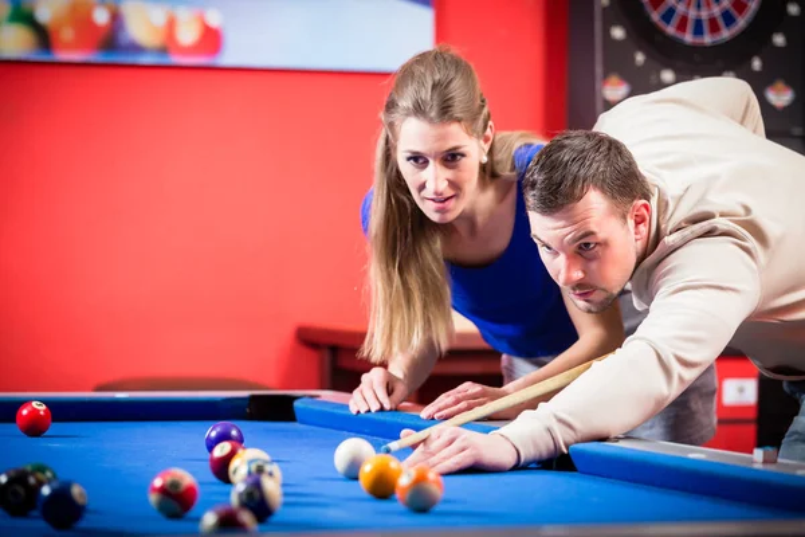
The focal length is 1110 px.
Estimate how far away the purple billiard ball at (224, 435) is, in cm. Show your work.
Edge pixels: (204, 442), (242, 432)
Physical size ≈ 7.1 cm
Size in the image = √((242 − 204)² + (442 − 432)²) = 39 px
Depth = focal length × physical size ÷ size in the image = 1110 × 7.1 ÷ 39 = 202.1 cm
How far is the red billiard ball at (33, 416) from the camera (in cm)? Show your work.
Edge pixels: (15, 418), (52, 418)
Physical size ≈ 7.6 cm
Size in the image = 52 − 15 = 37 px
Depth = focal length × physical size ÷ size in the image = 1110 × 7.6 ÷ 37 = 228.0 cm
